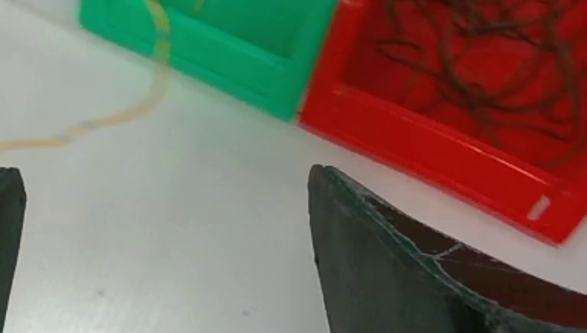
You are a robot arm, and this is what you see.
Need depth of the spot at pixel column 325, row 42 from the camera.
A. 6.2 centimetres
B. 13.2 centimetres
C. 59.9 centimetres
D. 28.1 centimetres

D.

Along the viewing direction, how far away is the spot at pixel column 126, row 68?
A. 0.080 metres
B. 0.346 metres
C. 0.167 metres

B.

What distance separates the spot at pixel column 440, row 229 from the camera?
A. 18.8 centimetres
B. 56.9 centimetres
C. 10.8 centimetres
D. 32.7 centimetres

D.

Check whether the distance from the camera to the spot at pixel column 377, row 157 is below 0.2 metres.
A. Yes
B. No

B.

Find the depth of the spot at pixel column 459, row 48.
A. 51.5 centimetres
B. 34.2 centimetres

B.

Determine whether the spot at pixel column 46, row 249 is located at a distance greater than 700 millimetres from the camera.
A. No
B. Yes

A.

